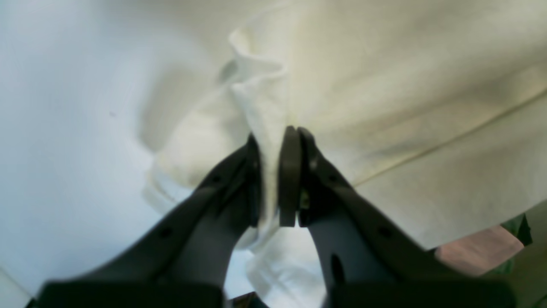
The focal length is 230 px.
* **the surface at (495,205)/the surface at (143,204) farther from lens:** surface at (143,204)
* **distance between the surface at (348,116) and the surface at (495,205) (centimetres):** 10
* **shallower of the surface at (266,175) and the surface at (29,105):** surface at (266,175)
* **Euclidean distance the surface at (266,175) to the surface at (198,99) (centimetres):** 7
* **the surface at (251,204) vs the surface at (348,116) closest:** surface at (251,204)
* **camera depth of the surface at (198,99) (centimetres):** 14
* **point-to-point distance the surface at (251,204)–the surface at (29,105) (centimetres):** 19
